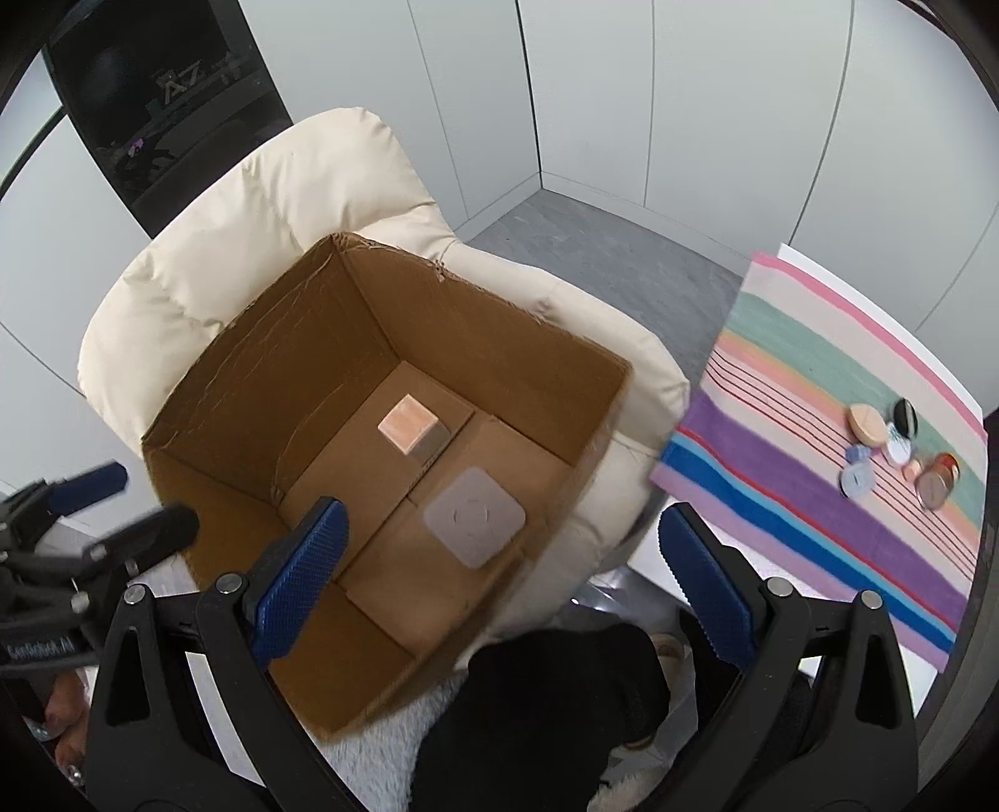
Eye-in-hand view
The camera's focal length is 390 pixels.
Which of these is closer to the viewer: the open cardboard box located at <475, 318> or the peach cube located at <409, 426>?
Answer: The open cardboard box.
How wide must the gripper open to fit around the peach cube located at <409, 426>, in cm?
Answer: 6.5 cm.
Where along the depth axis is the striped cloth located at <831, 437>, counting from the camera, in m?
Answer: 0.315 m.
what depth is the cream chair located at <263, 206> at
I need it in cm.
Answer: 35.4 cm.
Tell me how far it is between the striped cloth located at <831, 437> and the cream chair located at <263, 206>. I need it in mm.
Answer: 711 mm.
